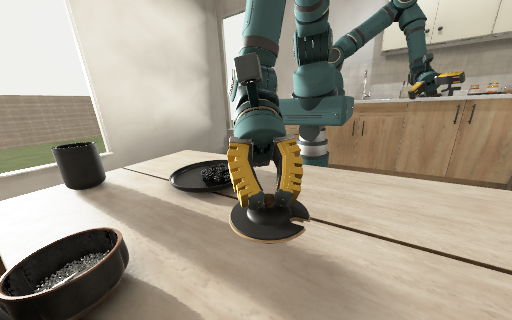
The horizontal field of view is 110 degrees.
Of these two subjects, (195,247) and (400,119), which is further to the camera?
(400,119)

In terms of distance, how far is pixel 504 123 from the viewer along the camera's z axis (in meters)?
1.51

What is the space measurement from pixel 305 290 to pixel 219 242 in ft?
0.42

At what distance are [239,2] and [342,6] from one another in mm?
1627

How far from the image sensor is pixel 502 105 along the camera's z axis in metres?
1.50

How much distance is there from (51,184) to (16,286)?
7.558ft

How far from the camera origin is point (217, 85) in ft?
11.27

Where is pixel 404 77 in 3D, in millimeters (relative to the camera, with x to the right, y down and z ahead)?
(1778, -988, 2180)

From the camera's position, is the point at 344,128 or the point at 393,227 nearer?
the point at 393,227

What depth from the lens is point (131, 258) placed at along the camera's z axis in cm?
24.1

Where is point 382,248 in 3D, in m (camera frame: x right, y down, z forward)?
(0.166, 0.116, 0.238)

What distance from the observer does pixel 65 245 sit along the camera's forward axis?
8.41 inches

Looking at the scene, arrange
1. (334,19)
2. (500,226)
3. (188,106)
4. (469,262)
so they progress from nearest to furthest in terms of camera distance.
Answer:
(469,262), (500,226), (334,19), (188,106)

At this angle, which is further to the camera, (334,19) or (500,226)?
(334,19)

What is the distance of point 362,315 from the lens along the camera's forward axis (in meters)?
0.17

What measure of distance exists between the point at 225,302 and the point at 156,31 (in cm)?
312.6

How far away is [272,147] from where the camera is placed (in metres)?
0.23

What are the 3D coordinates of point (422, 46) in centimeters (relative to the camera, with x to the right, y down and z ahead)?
(69.6, -47.5, 76.1)

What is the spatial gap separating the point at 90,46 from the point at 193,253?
8.521 ft

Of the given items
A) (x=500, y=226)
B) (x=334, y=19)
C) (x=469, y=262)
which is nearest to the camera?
(x=469, y=262)

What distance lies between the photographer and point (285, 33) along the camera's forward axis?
107.44 inches

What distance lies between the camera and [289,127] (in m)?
2.47

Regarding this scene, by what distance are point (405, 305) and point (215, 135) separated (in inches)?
139.66
